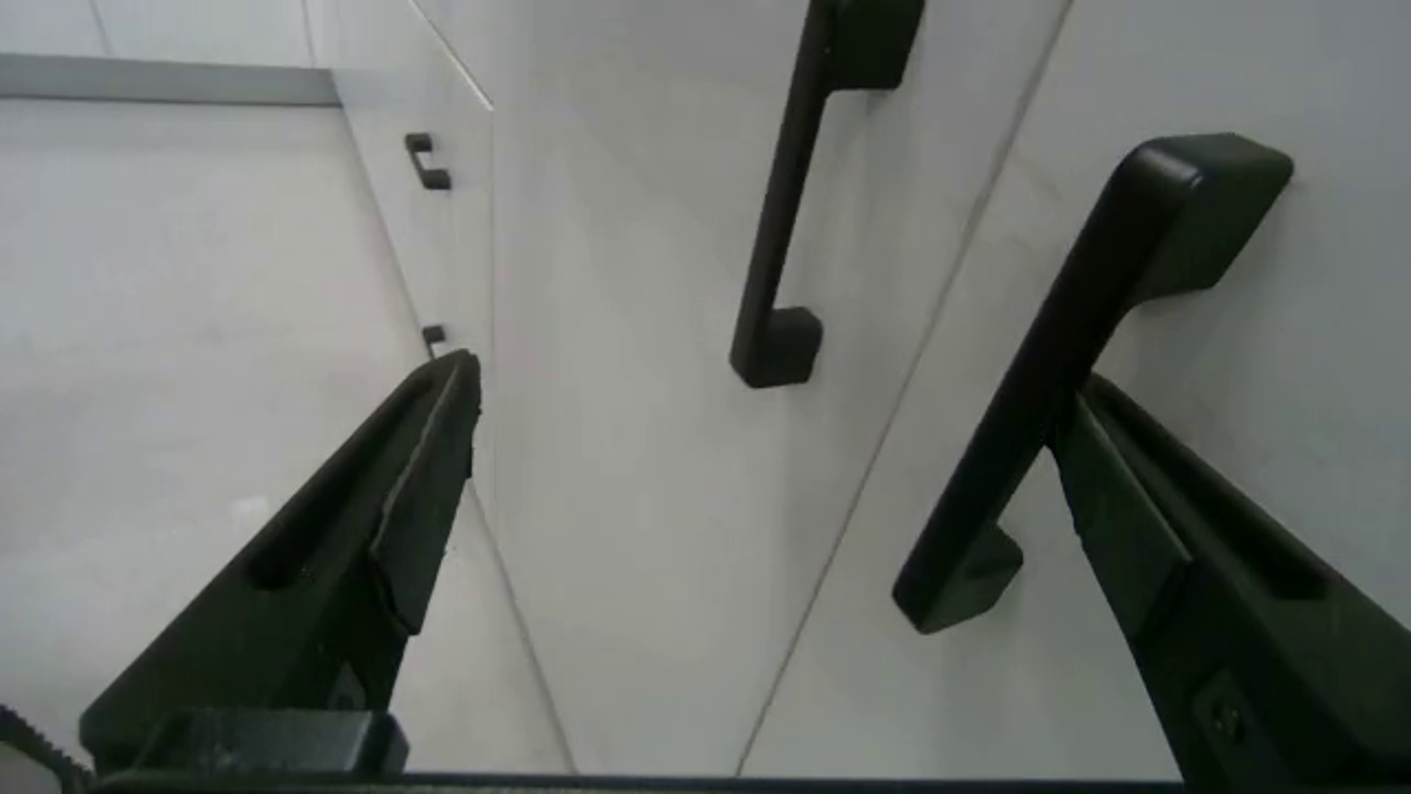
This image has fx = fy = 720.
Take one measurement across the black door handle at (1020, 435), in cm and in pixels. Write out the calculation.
Actual size ≈ 9.8 cm
Edges: (901, 606), (1230, 135)
Size in the image = √((1230 - 901)² + (606 - 135)²) = 575 px
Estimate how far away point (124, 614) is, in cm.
71.9
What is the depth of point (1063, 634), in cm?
13.9
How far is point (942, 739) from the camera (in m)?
0.174
